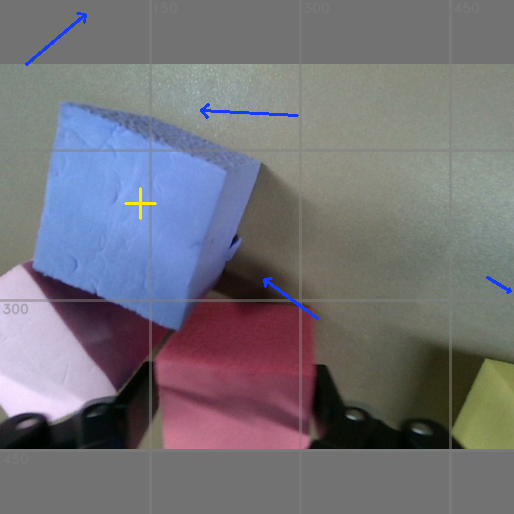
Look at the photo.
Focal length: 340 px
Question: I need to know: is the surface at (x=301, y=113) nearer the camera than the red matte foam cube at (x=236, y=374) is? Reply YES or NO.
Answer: NO.

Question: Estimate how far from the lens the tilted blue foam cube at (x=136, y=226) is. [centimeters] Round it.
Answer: Looks like 11 centimeters.

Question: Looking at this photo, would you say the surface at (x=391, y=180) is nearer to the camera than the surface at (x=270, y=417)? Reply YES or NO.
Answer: NO.

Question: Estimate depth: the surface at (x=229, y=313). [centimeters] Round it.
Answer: 16 centimeters, roughly.

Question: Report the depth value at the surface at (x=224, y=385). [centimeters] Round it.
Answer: Its depth is about 13 centimeters.

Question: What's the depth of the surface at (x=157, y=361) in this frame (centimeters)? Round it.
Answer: Close to 13 centimeters.

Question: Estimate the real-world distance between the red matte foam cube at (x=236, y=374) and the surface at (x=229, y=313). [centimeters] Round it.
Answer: About 4 centimeters, straight-line.

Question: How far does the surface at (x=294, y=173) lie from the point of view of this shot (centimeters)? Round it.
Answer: The depth is 16 centimeters.

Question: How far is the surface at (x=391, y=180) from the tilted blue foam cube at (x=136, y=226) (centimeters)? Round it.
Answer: Somewhere around 11 centimeters.

